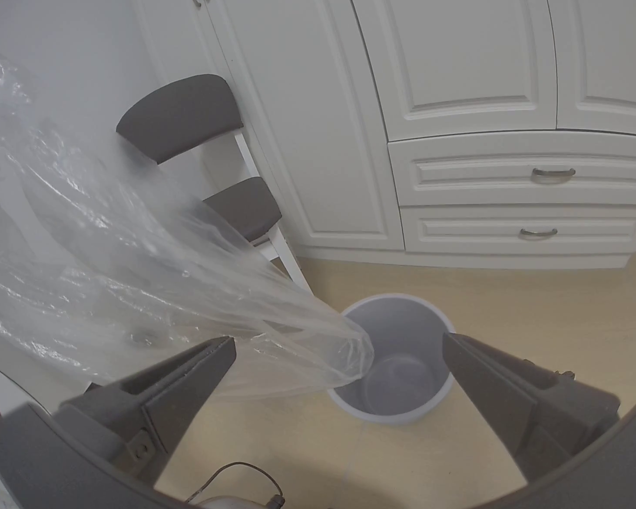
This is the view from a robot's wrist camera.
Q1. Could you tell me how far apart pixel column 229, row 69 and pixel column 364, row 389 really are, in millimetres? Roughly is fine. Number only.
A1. 942

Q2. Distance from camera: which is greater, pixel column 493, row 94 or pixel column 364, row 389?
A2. pixel column 364, row 389

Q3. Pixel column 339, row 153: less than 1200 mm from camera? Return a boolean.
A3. true

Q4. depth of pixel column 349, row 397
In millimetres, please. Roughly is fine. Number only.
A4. 382

